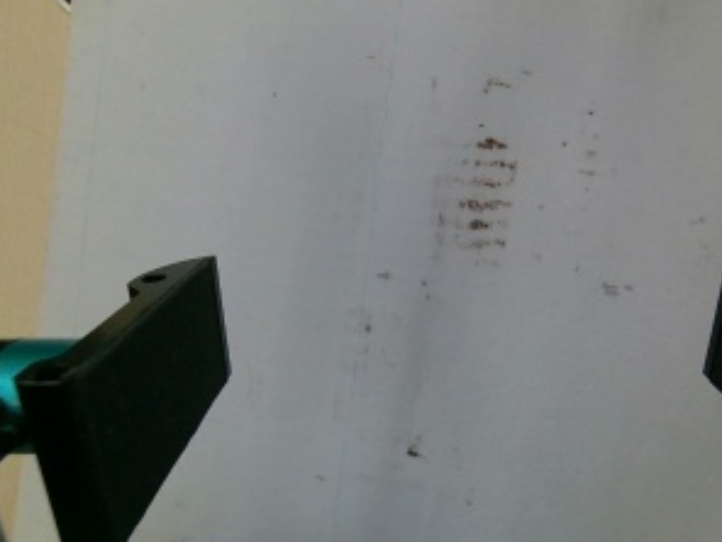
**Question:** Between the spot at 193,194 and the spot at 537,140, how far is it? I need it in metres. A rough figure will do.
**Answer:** 0.20

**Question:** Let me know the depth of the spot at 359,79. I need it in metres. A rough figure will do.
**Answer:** 0.30

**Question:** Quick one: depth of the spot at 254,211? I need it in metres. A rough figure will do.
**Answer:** 0.32

